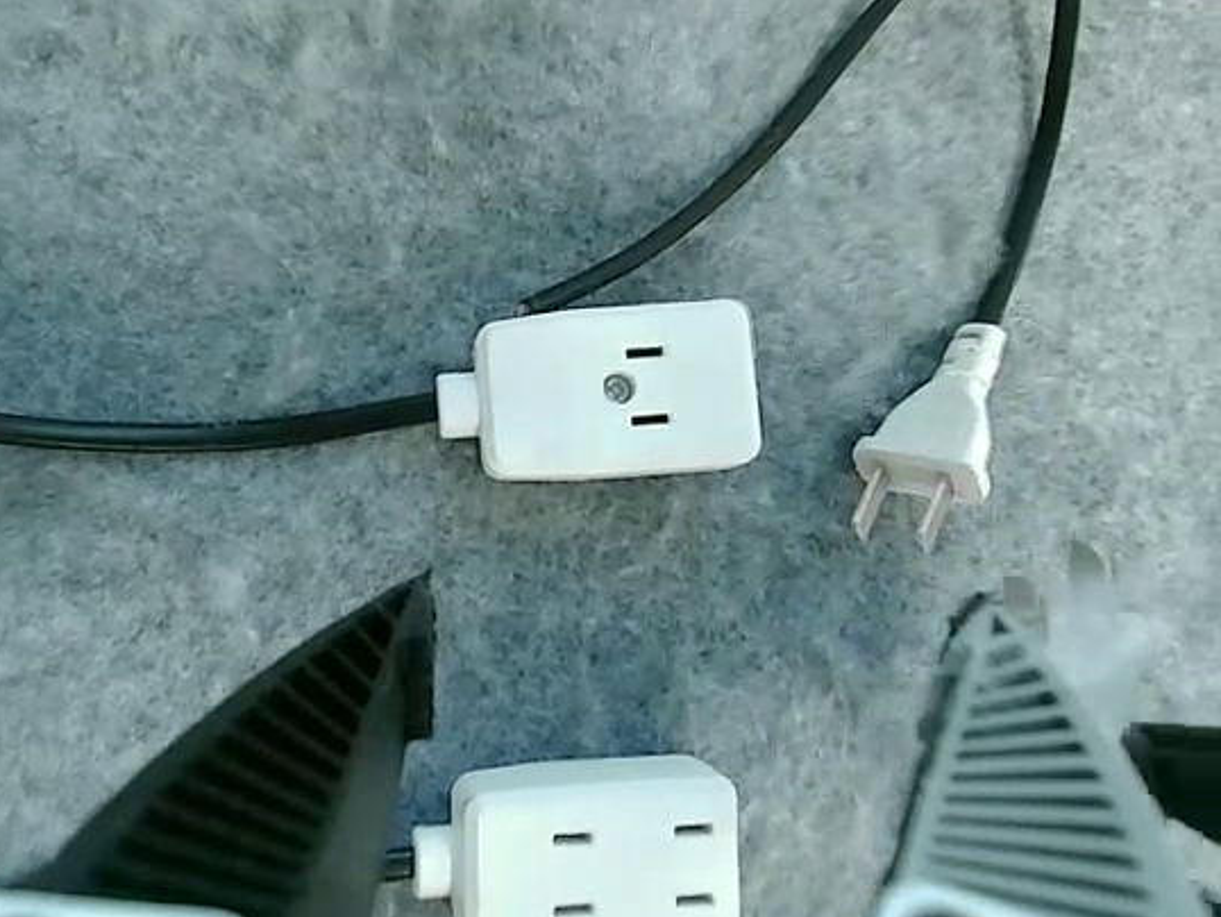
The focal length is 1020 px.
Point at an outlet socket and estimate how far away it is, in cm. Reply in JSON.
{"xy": [595, 854], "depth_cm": 17.3}
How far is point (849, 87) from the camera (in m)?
0.238
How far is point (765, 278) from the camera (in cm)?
22.5
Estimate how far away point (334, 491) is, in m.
0.209
